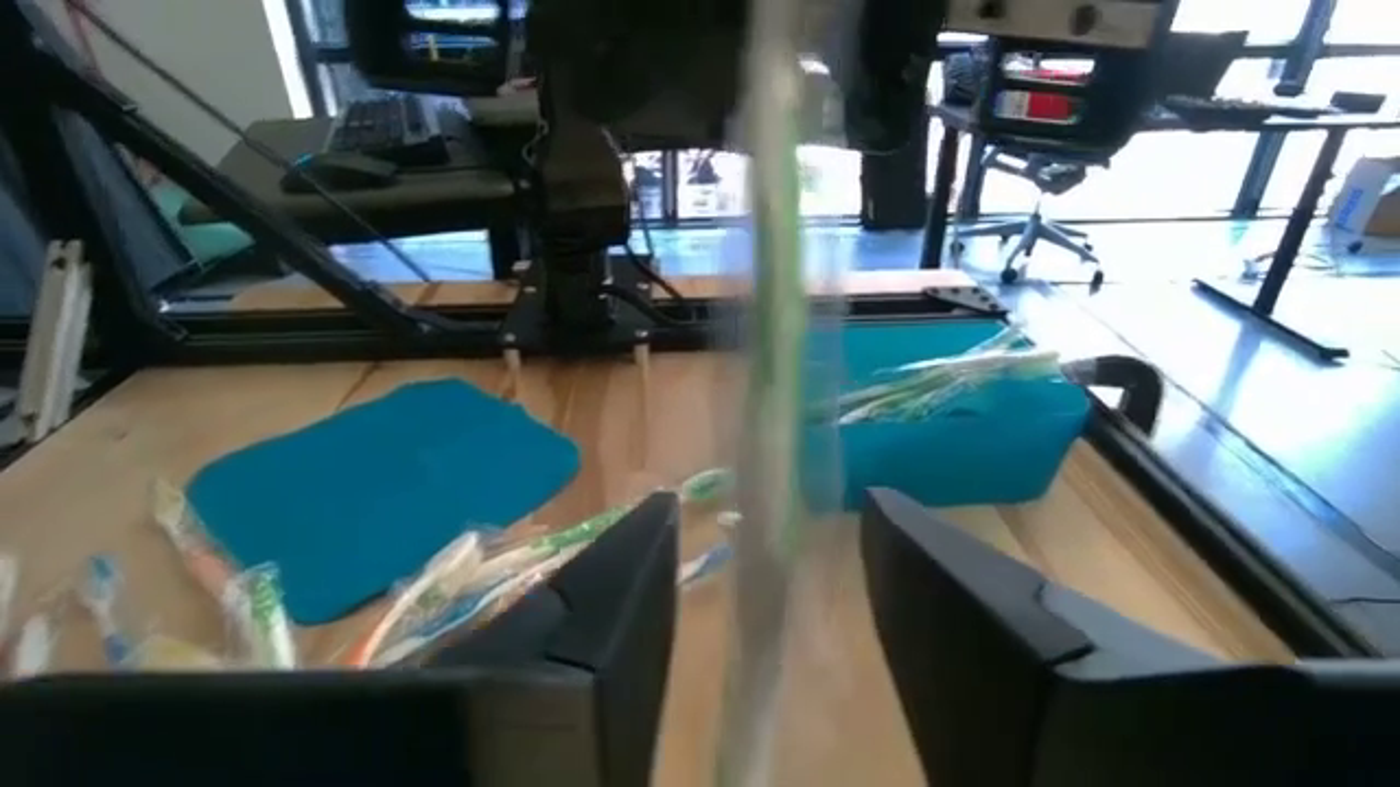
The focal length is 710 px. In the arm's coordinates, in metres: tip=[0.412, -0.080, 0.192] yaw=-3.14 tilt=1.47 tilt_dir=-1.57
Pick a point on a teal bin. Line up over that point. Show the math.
Teal bin: at (974, 457)
Spot straight below the gripper: (782, 512)
Gap right in the image ~ 0.139 m
Gap up in the image ~ 0.260 m
Image right, in the arm's axes = (cos(yaw), sin(yaw)) = (cos(-3.14), sin(-3.14)) = (-1.000, -0.002)
Image up, in the arm's axes = (-sin(yaw), cos(yaw)) = (0.002, -1.000)
Move = gap right * image right + gap up * image up = 0.139 * (-1.000, -0.002) + 0.260 * (0.002, -1.000) = (-0.138, -0.260) m
Target = tip + move = (0.412, -0.080) + (-0.138, -0.260) = (0.274, -0.340) m
Length of the move = sqrt((-0.138)**2 + (-0.260)**2) = 0.294 m
Lined up to begin with (within 0.02 m)? 0.294 >= 0.02, so no
